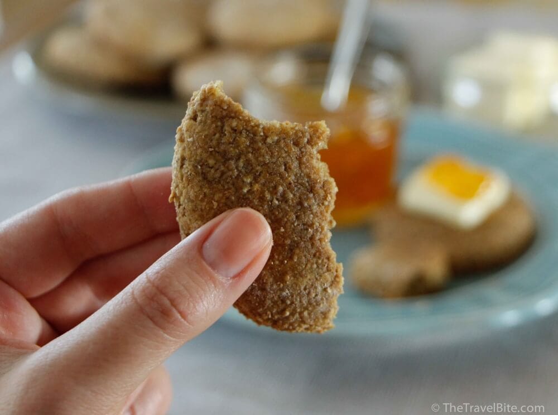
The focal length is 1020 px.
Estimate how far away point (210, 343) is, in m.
0.344
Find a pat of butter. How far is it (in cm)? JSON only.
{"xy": [455, 191], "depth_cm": 39.5}
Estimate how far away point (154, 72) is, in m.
0.512
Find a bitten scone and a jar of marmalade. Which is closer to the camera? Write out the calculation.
Bitten scone: at (269, 189), depth ≈ 25.4 cm
Jar of marmalade: at (347, 125), depth ≈ 40.5 cm
Compare the depths: 25.4 < 40.5
Closer: bitten scone
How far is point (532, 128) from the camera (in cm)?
50.2
